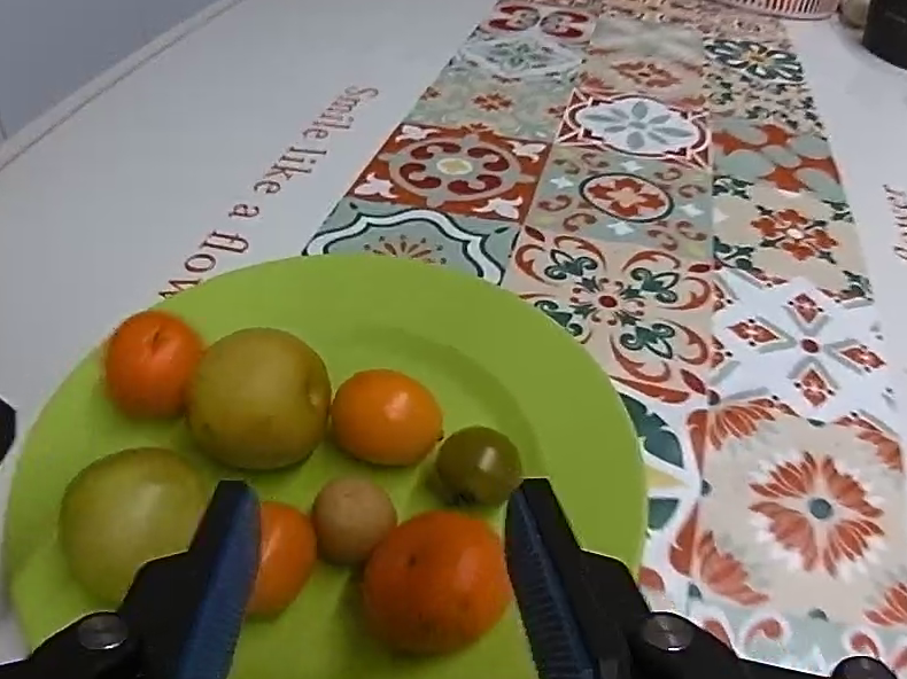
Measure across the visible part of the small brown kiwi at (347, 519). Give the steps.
Physical size ≈ 2.7 cm
Opposite edges: (319, 552), (377, 487)
Size in pixels = √((377 − 319)² + (552 − 487)²) = 87 px
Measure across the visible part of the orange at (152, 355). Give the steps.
Physical size ≈ 4.1 cm
Opposite edges: (132, 417), (166, 312)
Size in pixels = √((166 − 132)² + (417 − 312)²) = 110 px
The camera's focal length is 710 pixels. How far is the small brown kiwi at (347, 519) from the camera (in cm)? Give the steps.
Distance = focal length × physical size ÷ size in pixels = 710 × 2.7 ÷ 87 = 22.0 cm
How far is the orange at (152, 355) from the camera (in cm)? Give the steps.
Distance = focal length × physical size ÷ size in pixels = 710 × 4.1 ÷ 110 = 26.5 cm
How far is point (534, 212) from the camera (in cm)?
36.8
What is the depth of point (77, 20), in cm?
108.9
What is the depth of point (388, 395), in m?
0.235
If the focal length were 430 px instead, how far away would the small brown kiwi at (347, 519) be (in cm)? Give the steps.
Distance = focal length × physical size ÷ size in pixels = 430 × 2.7 ÷ 87 = 13.3 cm
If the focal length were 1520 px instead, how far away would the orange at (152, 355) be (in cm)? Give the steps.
Distance = focal length × physical size ÷ size in pixels = 1520 × 4.1 ÷ 110 = 56.7 cm
